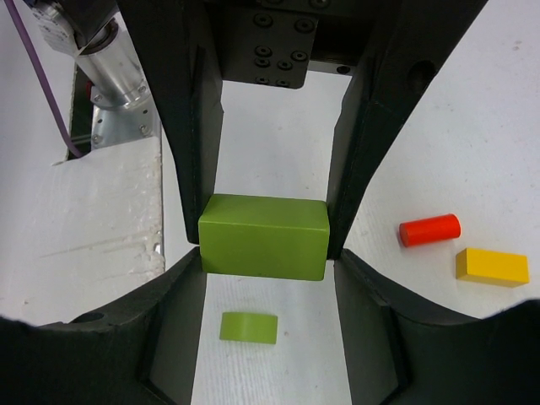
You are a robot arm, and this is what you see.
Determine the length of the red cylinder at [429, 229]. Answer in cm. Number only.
5.7
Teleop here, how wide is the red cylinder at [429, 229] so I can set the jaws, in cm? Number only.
2.5
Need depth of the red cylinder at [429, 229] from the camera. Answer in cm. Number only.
31.3
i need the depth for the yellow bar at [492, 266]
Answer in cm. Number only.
29.2
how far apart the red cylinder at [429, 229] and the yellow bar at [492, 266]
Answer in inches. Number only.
2.3
